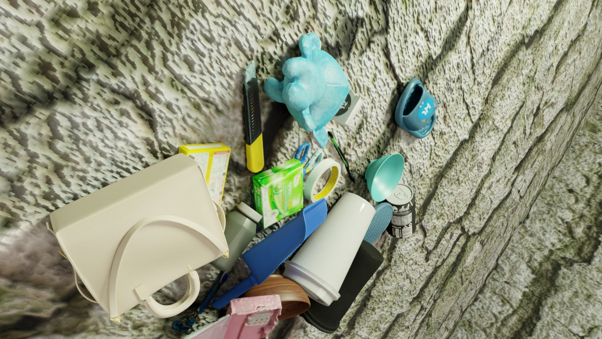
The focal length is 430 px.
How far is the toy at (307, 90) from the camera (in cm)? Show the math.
Edges: (265, 81), (327, 142)
Actual size across the view ≈ 13.2 cm
Size in pixels = √((327 − 265)² + (142 − 81)²) = 87 px
Depth = focal length × actual size / size in pixels = 430 × 13.2 / 87 = 65.2 cm
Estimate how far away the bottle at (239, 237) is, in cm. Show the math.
Edges: (251, 208), (213, 266)
Actual size across the view ≈ 11.5 cm
Size in pixels = √((251 − 213)² + (266 − 208)²) = 69 px
Depth = focal length × actual size / size in pixels = 430 × 11.5 / 69 = 71.7 cm
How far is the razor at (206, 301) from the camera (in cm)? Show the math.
Edges: (223, 271), (178, 331)
Actual size across the view ≈ 13.3 cm
Size in pixels = √((223 − 178)² + (331 − 271)²) = 75 px
Depth = focal length × actual size / size in pixels = 430 × 13.3 / 75 = 76.3 cm
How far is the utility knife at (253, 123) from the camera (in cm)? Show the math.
Edges: (249, 64), (256, 172)
Actual size across the view ≈ 16.7 cm
Size in pixels = √((256 − 249)² + (172 − 64)²) = 108 px
Depth = focal length × actual size / size in pixels = 430 × 16.7 / 108 = 66.5 cm
